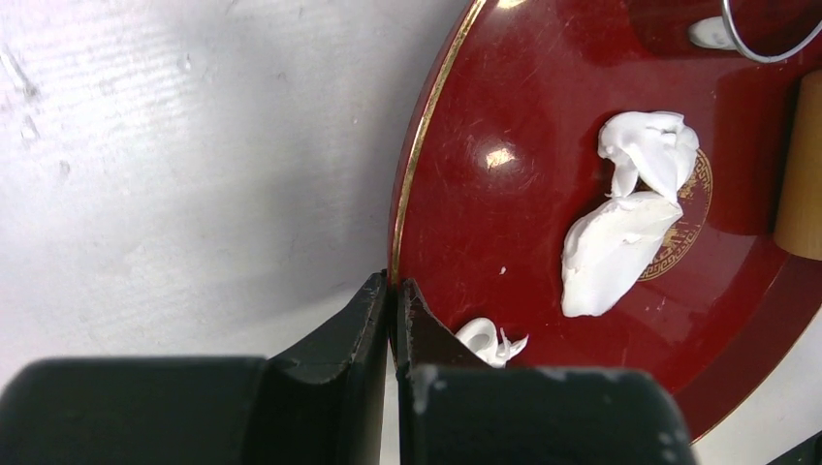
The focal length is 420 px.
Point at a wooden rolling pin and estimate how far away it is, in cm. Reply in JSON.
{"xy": [797, 234], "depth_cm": 22.9}
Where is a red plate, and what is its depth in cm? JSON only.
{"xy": [552, 63], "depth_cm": 15.0}
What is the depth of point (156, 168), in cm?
13.0
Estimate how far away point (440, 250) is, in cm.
15.8
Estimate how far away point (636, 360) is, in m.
0.237
